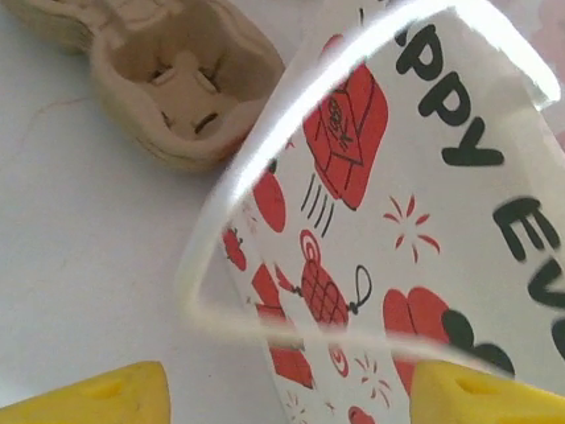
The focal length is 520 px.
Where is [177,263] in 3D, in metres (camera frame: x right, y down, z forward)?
(-0.067, 0.033, 0.333)

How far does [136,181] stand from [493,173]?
0.874ft

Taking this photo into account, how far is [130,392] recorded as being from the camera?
0.259 feet

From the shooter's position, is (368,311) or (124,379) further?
(368,311)

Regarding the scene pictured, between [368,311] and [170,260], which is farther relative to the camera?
[170,260]

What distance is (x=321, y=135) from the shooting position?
184mm

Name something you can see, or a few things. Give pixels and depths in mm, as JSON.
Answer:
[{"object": "brown pulp carrier", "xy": [122, 45], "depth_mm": 301}]

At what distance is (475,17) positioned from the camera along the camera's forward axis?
0.366ft

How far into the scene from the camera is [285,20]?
1.415 ft

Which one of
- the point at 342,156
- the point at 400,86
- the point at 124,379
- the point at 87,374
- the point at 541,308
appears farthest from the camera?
the point at 87,374

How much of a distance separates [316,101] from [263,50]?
0.16 meters

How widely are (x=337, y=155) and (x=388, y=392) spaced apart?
91mm

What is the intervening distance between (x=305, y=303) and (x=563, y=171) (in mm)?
153

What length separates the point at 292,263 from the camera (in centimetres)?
24.2

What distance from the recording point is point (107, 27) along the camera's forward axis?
11.73 inches

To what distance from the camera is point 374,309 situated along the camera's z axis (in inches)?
7.33

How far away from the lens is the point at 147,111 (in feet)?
0.94

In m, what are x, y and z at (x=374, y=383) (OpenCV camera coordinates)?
(0.036, 0.067, 0.204)
